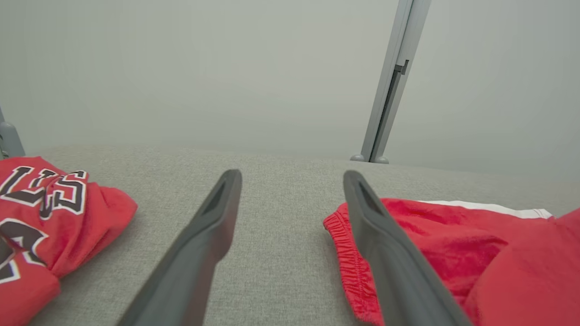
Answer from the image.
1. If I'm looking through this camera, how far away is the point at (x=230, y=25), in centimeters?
59.8 centimeters.
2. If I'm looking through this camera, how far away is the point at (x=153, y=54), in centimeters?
63.1 centimeters.
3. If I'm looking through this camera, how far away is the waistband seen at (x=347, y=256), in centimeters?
22.0 centimeters.
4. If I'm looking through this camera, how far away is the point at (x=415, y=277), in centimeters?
6.4 centimeters.
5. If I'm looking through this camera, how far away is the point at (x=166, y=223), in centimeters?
27.0 centimeters.
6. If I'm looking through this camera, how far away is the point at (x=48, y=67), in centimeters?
64.7 centimeters.
